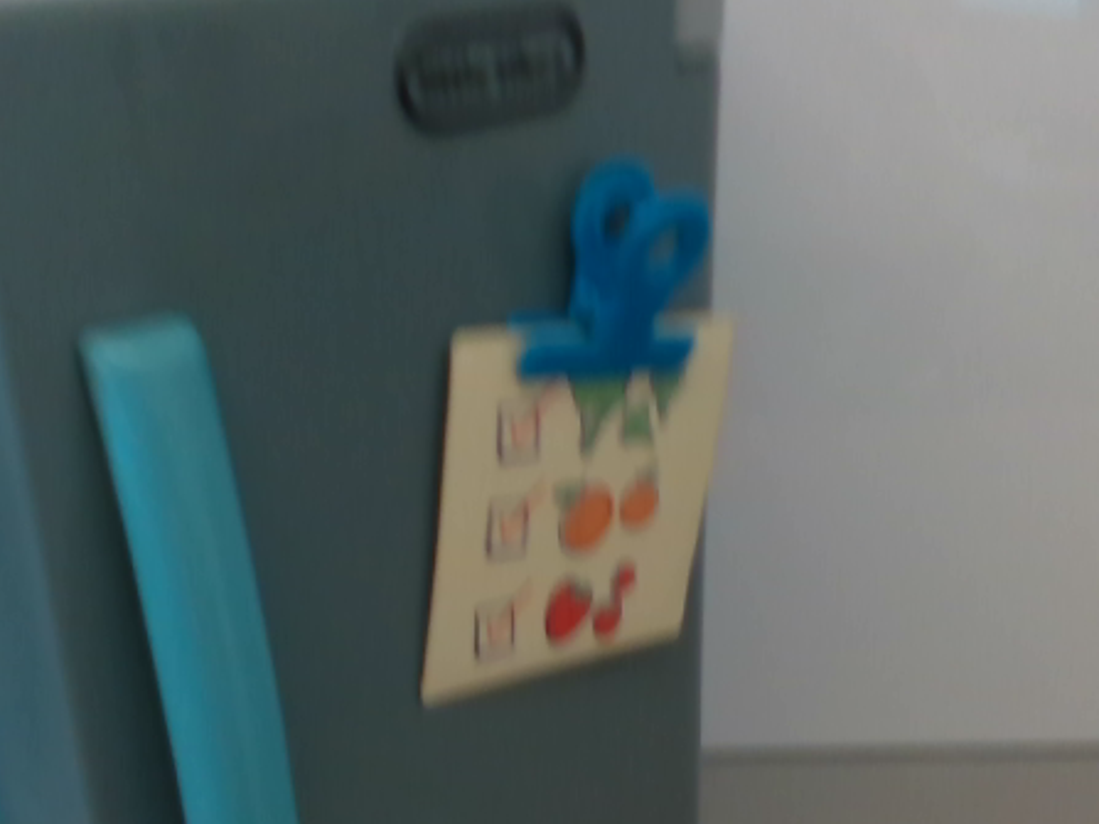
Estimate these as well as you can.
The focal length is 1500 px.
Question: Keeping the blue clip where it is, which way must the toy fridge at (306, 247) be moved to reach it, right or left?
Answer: right

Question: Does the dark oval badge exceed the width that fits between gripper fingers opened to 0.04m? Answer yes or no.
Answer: no

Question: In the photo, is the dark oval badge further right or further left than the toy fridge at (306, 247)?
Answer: right

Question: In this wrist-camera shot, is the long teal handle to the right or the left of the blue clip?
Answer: left

